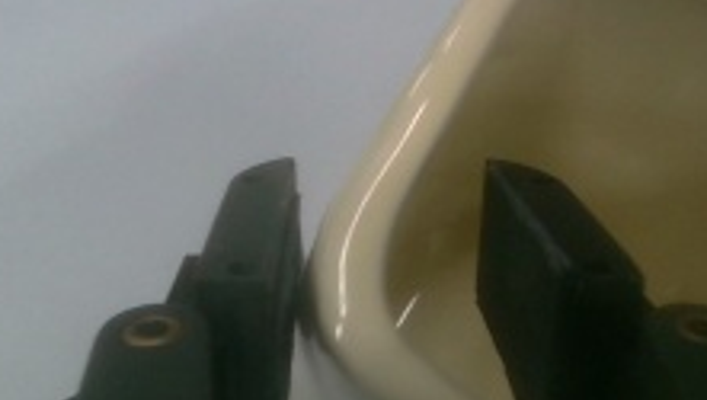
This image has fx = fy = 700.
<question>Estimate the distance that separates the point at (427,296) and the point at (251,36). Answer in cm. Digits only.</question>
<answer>9.6</answer>
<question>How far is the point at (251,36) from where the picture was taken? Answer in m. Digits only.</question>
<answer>0.214</answer>
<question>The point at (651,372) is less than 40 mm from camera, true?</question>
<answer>No.</answer>
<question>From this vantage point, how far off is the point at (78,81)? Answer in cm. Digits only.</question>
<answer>20.1</answer>
